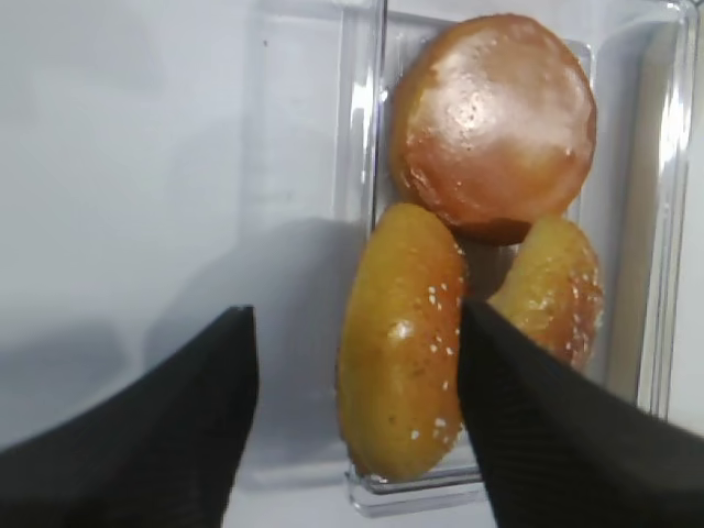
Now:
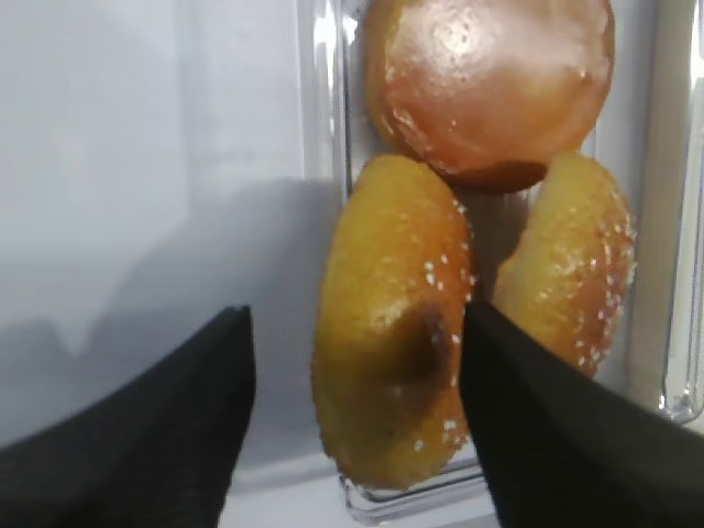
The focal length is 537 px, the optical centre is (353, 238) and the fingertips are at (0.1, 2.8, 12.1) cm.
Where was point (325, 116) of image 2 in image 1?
[356, 169]
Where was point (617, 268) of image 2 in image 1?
[584, 311]
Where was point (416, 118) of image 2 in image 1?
[428, 176]
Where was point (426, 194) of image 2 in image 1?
[433, 235]
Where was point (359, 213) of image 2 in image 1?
[380, 244]
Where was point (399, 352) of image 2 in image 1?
[406, 353]
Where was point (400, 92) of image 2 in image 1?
[417, 155]
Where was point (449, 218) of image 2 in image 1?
[450, 256]
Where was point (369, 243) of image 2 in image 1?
[386, 267]
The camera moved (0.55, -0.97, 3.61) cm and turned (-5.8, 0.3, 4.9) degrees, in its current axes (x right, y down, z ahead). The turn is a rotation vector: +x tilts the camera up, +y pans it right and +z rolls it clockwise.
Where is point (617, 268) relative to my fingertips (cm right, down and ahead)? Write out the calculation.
In image 1: (584, 311)
Lens distortion: small
Corrected for the turn = (584, 311) rotated by (5.8, -0.3, -4.9) degrees = (582, 237)
Parallax in x = 582 - 617 = -35 px
Pixels from centre = 582 - 353 = 229 px
Depth = (focal length * move right - pixels from centre * move ahead) / parallax = (537 * 0.55 - 229 * 3.61) / (-35) = (295.35 - 826.69) / (-35) = -531.34 / (-35) = 15.2 cm
Right of the camera = (x - centre x) * depth / focal length = (617 - 353) * 15.2 / 537 = 7.5 cm
Down from the camera = (y - centre y) * depth / focal length = (268 - 238) * 15.2 / 537 = 0.8 cm
From the fingertips = (right, down, depth) - fingertips = (7.5, 0.8, 15.2) - (0.1, 2.8, 12.1) = (7.4, -2.0, 3.1) cm
Between the fingers? no
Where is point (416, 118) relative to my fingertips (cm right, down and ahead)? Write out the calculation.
In image 1: (428, 176)
Lens distortion: small
Corrected for the turn = (428, 176) rotated by (5.8, -0.3, -4.9) degrees = (418, 114)
Parallax in y = 114 - 118 = -4 px, too small to triangulate
Depth ~ 17.3 cm
Right of the camera = (x - centre x) * depth / focal length = (416 - 353) * 17.3 / 537 = 2.0 cm
Down from the camera = (y - centre y) * depth / focal length = (118 - 238) * 17.3 / 537 = -3.9 cm
From the fingertips = (right, down, depth) - fingertips = (2.0, -3.9, 17.3) - (0.1, 2.8, 12.1) = (1.9, -6.7, 5.2) cm
Between the fingers? no
